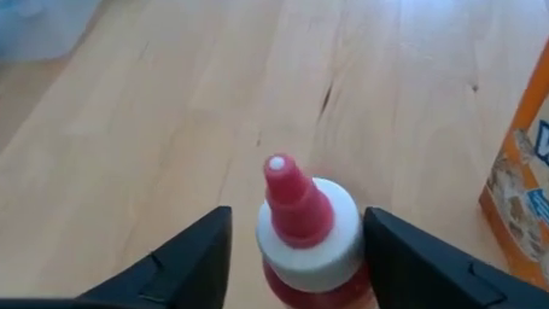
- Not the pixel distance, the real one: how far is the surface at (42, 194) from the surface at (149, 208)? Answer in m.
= 0.082
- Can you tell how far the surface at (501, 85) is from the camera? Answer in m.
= 0.237
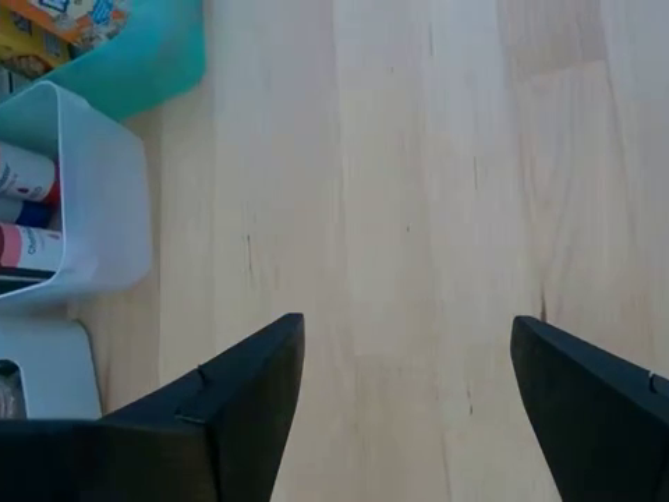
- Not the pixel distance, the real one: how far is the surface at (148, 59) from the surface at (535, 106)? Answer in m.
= 0.230
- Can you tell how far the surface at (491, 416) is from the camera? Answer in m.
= 0.208
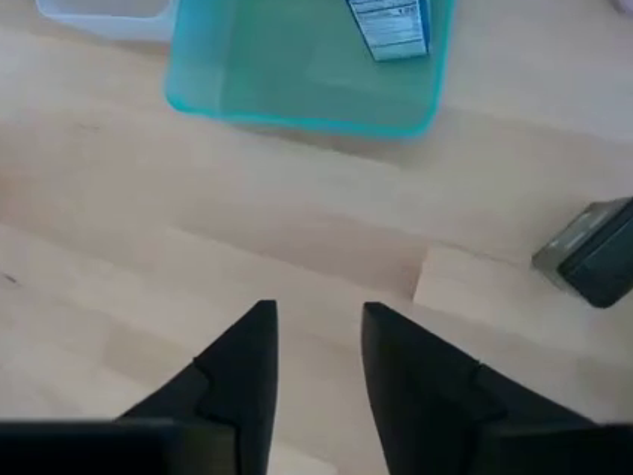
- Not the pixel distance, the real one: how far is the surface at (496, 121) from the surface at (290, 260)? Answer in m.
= 0.178
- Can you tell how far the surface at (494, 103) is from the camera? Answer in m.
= 0.345
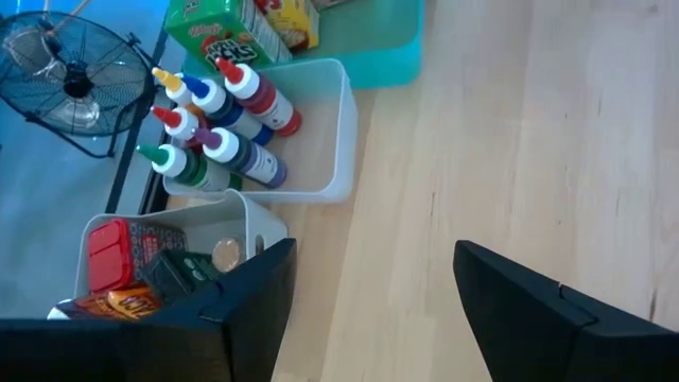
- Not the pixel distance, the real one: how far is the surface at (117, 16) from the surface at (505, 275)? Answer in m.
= 2.584
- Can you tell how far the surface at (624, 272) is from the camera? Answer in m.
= 0.256
